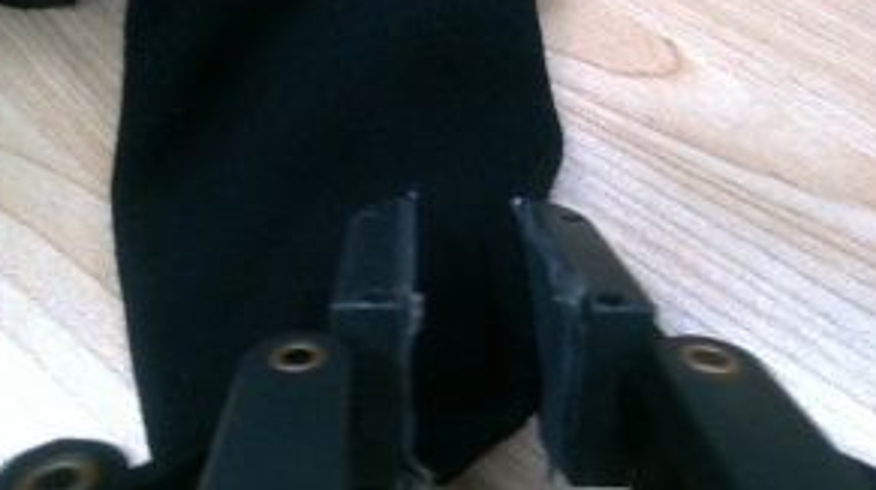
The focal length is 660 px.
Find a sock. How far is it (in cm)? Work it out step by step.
Pixel: (335, 70)
Opposite edges: (115, 172), (555, 172)
Span in pixels = 555 − 115 = 440 px
Physical span ≈ 7.1 cm
Depth = focal length × physical span ÷ span in pixels = 660 × 7.1 ÷ 440 = 10.7 cm
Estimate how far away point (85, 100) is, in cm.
13.2
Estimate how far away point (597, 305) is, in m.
0.071
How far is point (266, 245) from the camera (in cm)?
10.0
